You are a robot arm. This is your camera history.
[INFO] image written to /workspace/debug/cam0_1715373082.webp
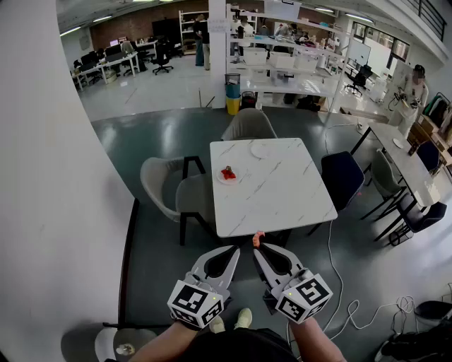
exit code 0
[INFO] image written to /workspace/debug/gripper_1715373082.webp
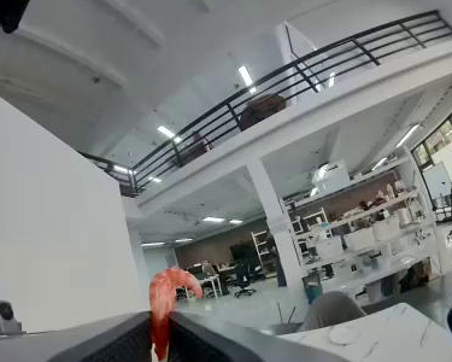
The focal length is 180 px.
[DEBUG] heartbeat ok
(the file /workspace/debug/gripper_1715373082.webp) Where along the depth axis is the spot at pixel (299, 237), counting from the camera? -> The spot at pixel (299, 237) sits about 2.44 meters away.
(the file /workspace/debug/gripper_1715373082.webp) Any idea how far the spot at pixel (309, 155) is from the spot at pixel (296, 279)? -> About 2.58 meters apart.
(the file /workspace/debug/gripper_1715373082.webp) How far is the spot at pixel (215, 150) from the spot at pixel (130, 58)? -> Approximately 2.85 meters.
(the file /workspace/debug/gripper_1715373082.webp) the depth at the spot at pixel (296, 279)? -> Approximately 2.26 meters.
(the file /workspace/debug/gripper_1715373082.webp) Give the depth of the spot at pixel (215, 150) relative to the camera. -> Close to 2.99 meters.
